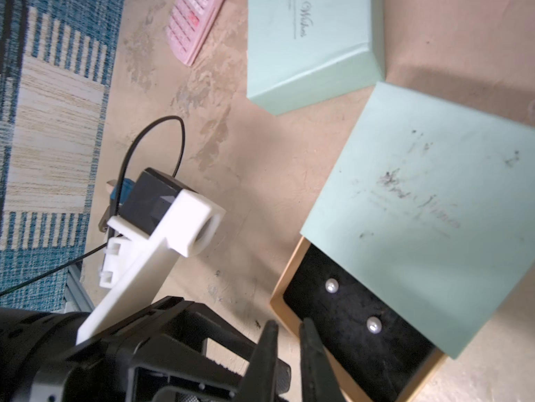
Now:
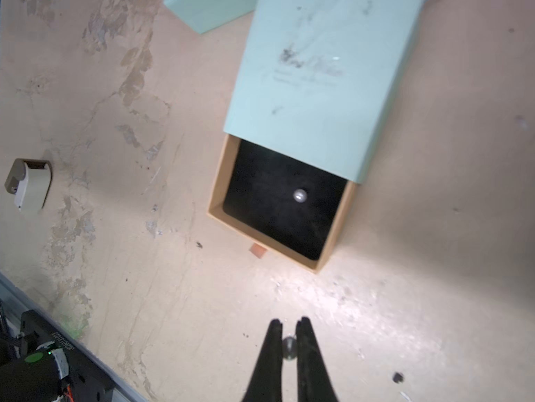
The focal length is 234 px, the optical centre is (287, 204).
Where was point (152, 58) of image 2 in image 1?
[228, 131]
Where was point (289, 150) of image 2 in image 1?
[372, 277]
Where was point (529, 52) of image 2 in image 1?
out of view
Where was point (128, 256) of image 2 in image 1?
hidden
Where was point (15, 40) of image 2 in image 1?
[120, 101]
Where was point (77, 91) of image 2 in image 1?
[161, 151]
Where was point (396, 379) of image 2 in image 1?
out of view
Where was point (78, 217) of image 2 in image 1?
hidden
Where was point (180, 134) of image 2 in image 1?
[247, 207]
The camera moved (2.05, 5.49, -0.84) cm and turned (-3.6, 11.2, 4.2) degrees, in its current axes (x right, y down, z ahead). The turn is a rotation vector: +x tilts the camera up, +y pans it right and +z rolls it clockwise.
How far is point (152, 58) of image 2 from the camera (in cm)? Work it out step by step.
Same point in image 1: (228, 131)
Lens distortion: small, but non-square pixels can throw off triangulation
Depth ≈ 22.9 cm
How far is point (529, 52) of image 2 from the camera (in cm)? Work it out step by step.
Same point in image 1: out of view, so can't triangulate
Depth ≈ 12.4 cm
